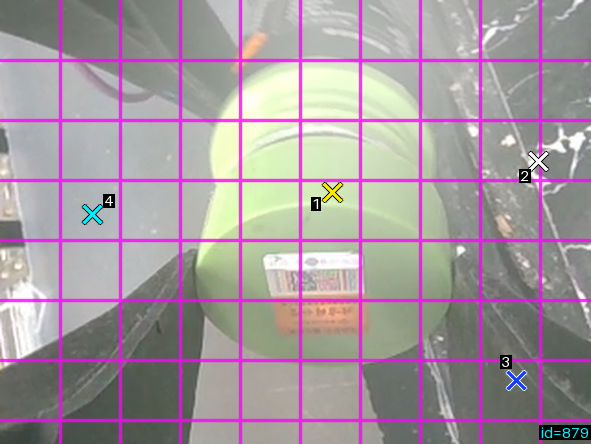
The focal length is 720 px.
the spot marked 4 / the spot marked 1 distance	599 mm
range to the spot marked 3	92 mm
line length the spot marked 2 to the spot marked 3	325 mm
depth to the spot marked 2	395 mm
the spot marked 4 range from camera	688 mm
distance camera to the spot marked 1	122 mm
